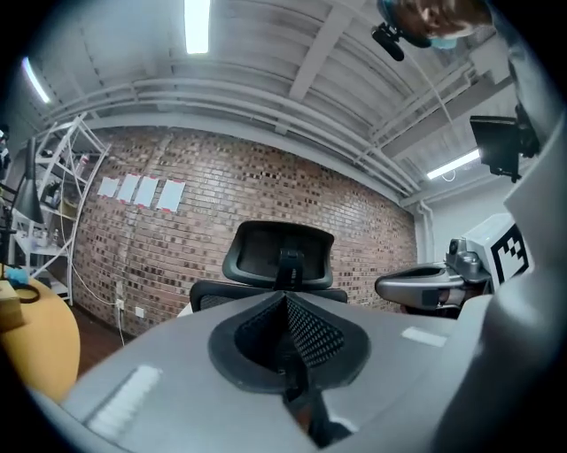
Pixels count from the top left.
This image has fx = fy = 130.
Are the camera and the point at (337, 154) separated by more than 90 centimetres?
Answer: Yes
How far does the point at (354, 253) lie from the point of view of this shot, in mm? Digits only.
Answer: 1602
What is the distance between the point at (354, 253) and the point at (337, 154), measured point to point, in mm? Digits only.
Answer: 1451
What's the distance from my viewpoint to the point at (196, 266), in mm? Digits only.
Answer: 1008
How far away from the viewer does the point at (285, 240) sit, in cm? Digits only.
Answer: 35.5
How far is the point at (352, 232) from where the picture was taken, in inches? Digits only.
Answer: 64.9
